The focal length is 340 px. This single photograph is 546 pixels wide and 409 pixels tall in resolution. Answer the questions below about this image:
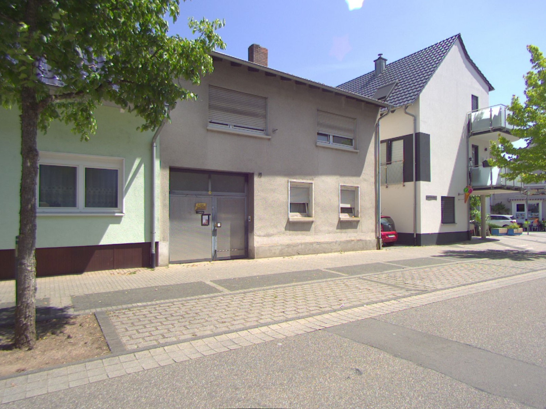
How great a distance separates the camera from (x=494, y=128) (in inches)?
730

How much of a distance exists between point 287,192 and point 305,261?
2785mm

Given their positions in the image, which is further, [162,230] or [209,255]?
[209,255]

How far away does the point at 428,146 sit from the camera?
17.4m

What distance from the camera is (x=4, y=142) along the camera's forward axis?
7.16 meters

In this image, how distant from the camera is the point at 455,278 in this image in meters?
8.08

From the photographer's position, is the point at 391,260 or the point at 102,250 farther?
the point at 391,260

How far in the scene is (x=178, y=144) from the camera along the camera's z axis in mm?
9594

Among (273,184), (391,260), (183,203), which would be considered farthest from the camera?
(273,184)

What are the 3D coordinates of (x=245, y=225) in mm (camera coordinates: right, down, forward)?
(-953, 683, 11350)

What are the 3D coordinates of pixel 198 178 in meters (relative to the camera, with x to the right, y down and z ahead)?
(-2.31, -0.76, 10.32)

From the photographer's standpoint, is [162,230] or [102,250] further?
[162,230]

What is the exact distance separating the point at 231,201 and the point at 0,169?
6.08 metres

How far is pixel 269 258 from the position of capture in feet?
35.1

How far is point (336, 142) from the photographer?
13690 mm

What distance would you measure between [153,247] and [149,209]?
3.39 feet

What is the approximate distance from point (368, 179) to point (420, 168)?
389 centimetres

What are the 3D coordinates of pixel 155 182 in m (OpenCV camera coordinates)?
(-3.25, -0.58, 9.11)

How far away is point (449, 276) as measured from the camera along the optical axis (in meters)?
8.31

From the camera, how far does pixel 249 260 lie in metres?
10.1

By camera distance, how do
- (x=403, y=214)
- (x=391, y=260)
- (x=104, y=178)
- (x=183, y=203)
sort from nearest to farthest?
1. (x=104, y=178)
2. (x=183, y=203)
3. (x=391, y=260)
4. (x=403, y=214)

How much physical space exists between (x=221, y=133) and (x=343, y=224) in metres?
6.19

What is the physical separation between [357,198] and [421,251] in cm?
315
